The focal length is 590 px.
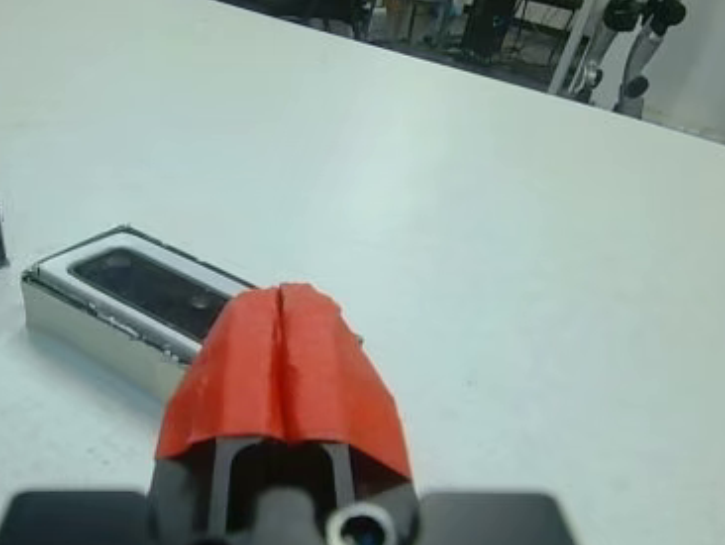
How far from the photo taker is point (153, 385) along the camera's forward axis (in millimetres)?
172

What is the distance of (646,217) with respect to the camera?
0.42 meters

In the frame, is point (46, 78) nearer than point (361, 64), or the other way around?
point (46, 78)

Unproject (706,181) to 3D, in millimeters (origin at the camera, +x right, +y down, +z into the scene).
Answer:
(265, -68, 519)

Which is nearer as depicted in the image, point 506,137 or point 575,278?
point 575,278

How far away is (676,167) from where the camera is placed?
20.96 inches

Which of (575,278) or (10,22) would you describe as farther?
(10,22)

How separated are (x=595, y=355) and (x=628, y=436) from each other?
0.05m

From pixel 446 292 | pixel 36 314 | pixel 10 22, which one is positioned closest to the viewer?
pixel 36 314

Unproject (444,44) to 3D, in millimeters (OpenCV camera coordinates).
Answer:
(447, -1282, 3694)

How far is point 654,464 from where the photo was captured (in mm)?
203

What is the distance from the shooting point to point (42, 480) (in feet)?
0.45

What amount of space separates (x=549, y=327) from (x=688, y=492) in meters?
0.09

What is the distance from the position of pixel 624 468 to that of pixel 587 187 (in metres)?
0.28

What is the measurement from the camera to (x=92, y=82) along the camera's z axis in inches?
17.38

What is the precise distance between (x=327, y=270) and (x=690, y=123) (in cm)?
351.2

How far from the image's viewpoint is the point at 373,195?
357mm

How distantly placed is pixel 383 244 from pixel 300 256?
4.9 centimetres

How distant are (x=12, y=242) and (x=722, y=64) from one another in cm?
359.7

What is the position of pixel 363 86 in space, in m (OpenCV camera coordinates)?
(-0.002, -0.168, 0.574)

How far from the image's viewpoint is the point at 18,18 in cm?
57.8

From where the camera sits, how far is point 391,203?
13.92 inches

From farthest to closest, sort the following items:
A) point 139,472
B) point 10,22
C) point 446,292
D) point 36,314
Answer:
1. point 10,22
2. point 446,292
3. point 36,314
4. point 139,472
